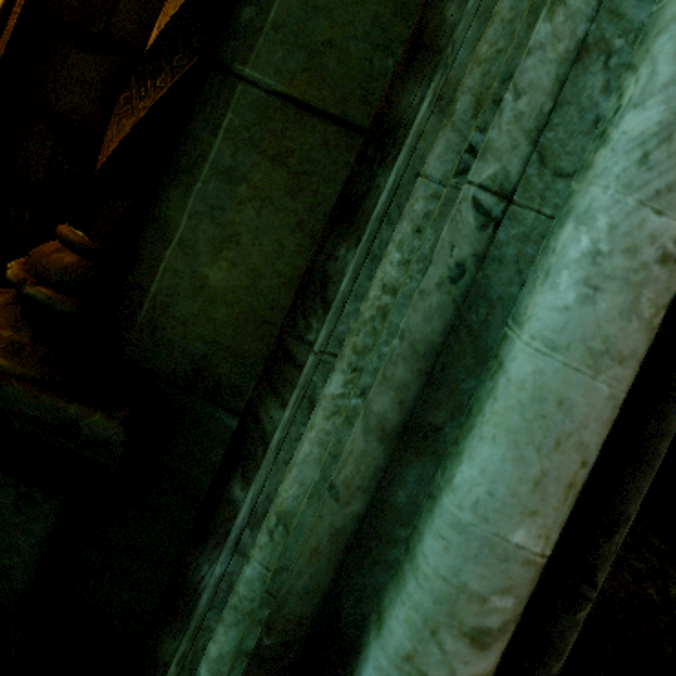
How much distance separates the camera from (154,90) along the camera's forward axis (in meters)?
2.35

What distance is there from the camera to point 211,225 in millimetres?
2281

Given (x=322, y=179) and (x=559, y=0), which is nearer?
(x=559, y=0)

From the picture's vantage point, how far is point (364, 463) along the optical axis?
849 mm

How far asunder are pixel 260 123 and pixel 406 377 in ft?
5.50

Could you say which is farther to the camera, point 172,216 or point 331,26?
point 172,216

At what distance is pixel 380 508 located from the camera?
89 cm

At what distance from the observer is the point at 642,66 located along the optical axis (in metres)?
0.68

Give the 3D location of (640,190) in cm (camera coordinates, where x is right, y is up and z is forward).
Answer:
(36, 18, 66)

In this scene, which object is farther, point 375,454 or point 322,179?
point 322,179

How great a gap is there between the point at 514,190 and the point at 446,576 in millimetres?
507

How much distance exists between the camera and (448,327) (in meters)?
0.81

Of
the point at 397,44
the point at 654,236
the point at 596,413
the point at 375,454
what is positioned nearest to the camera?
the point at 654,236

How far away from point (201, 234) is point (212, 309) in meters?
0.30

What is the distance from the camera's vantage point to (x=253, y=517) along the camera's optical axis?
148cm

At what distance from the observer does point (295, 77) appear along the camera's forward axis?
2.15 meters

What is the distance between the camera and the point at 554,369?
71 centimetres

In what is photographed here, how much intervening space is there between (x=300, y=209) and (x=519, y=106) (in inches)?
61.5

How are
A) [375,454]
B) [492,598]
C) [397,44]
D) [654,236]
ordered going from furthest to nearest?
[397,44] → [375,454] → [492,598] → [654,236]

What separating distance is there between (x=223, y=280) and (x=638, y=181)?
72.6 inches

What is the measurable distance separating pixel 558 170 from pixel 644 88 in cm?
15

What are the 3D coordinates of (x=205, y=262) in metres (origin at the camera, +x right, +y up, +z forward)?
(-0.52, 0.31, 2.31)

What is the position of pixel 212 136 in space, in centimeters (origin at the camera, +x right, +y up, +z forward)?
(-48, 79, 221)
